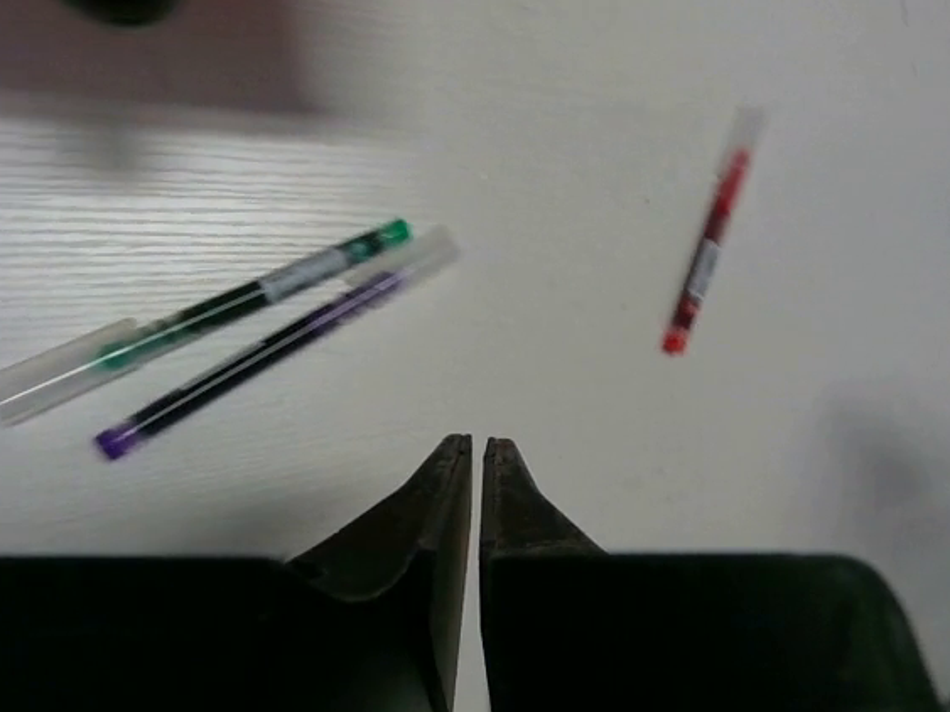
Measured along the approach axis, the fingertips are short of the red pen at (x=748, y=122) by 24.8cm.
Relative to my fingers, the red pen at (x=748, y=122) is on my right.
